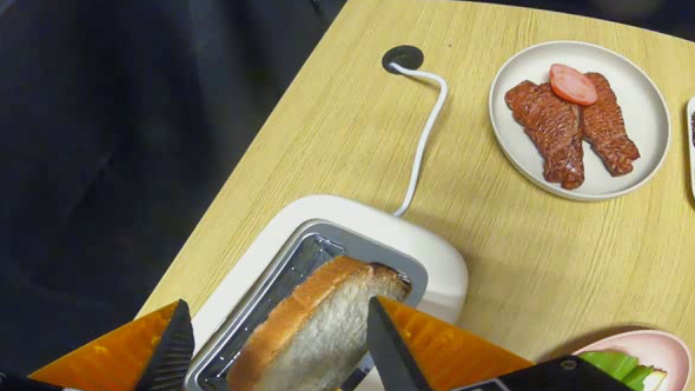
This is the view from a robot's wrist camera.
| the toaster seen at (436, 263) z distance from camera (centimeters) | 18 |
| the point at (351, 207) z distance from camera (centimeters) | 22 |
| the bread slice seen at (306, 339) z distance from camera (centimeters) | 14 |
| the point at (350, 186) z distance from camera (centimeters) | 43 |
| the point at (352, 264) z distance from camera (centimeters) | 16 |
